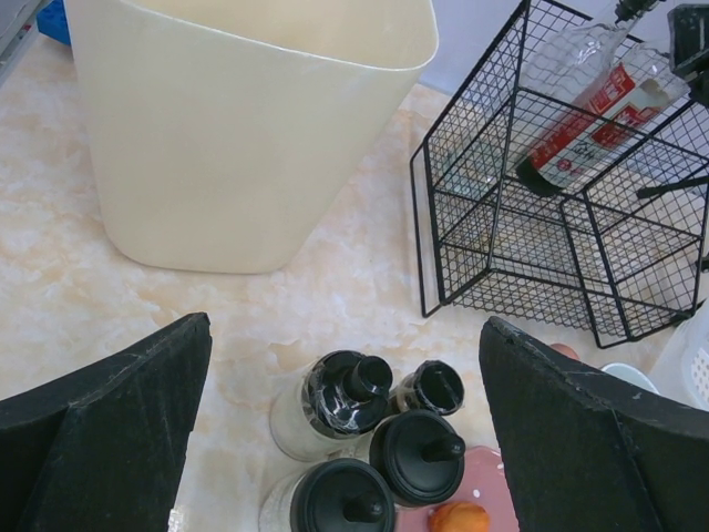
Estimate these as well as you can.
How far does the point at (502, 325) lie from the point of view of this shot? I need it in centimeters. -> 13.2 centimeters
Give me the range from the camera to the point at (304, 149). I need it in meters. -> 0.290 meters
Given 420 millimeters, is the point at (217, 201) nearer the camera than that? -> yes
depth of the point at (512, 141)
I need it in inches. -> 19.6 inches
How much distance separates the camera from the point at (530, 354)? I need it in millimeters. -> 110 millimeters
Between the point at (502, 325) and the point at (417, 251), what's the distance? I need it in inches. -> 16.7 inches
